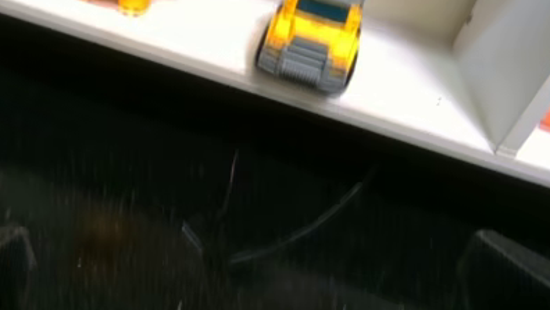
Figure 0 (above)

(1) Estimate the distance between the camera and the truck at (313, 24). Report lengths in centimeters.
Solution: 27
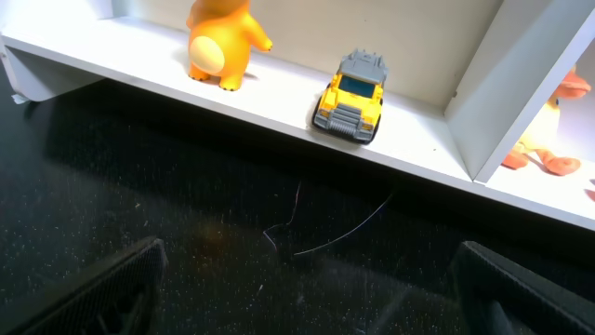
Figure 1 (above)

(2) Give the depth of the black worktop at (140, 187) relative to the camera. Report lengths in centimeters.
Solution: 32
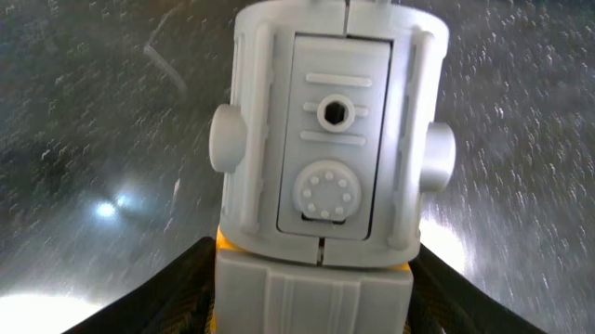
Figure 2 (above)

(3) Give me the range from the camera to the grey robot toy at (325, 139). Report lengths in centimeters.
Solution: 6
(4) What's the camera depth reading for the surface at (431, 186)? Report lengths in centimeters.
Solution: 6
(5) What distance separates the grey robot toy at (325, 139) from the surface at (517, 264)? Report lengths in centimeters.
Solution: 13
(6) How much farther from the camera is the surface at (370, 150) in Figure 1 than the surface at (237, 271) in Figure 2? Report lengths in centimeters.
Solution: 24
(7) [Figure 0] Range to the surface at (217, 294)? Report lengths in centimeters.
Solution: 27
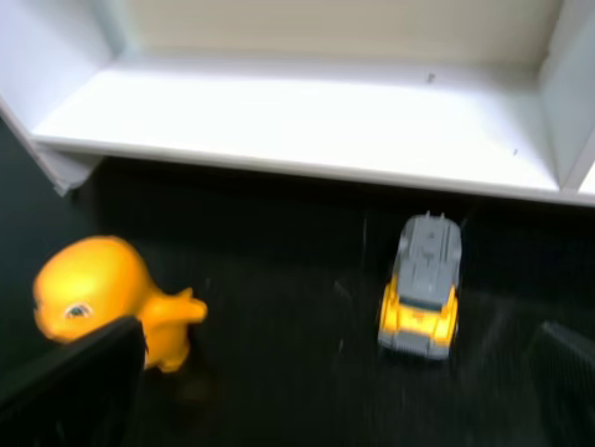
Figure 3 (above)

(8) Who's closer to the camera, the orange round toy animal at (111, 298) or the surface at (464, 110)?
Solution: orange round toy animal at (111, 298)
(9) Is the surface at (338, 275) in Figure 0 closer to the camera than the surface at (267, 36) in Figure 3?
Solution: yes
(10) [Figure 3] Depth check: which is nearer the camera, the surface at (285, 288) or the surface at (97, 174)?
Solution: surface at (285, 288)
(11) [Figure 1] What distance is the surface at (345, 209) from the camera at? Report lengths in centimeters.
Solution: 36
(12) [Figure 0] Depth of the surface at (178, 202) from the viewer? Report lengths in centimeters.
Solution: 32
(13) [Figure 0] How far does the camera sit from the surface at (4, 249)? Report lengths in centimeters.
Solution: 9
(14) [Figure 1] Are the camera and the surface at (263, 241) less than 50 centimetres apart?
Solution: yes
